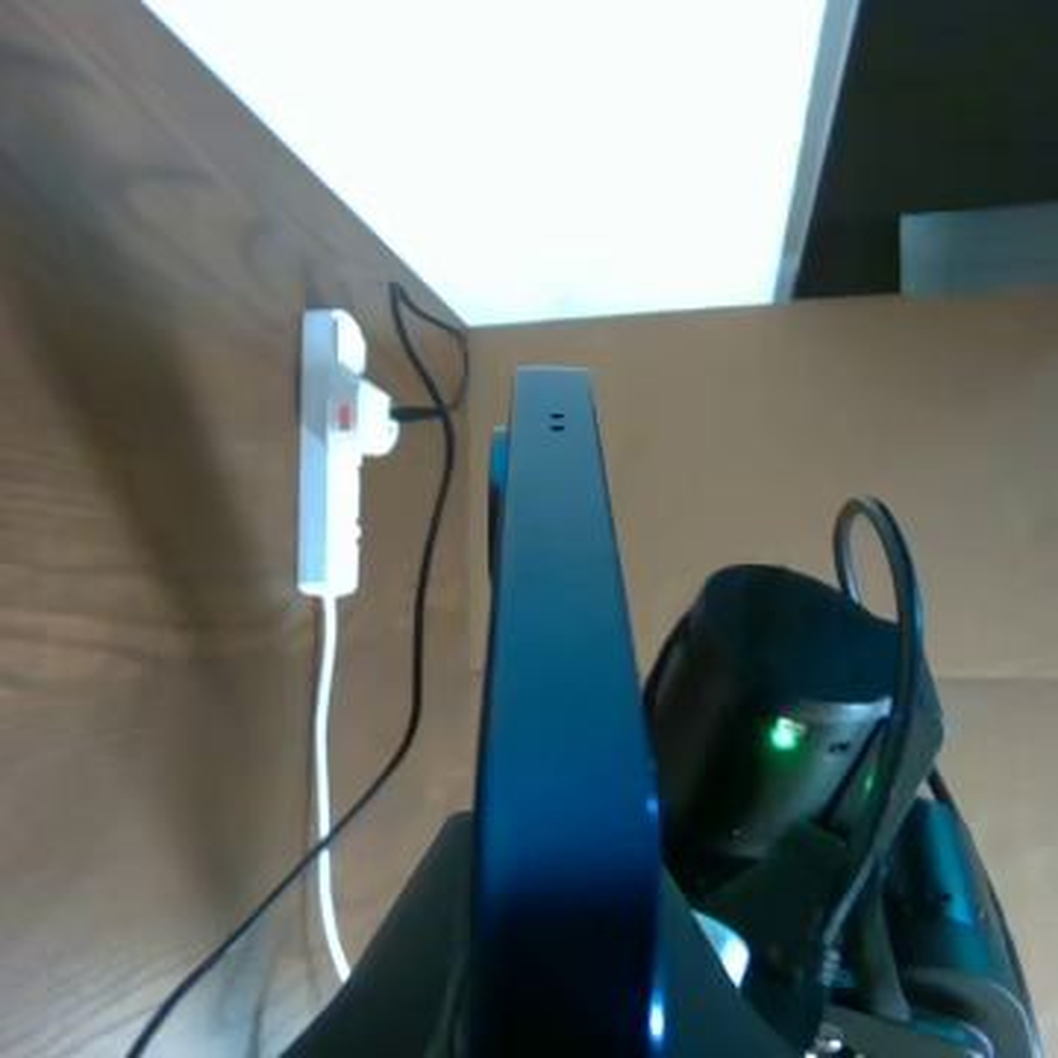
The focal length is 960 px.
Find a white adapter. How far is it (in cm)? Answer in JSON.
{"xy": [351, 430], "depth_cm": 67.5}
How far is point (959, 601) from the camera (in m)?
0.961
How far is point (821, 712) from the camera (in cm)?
22.8
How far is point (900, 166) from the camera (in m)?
0.956
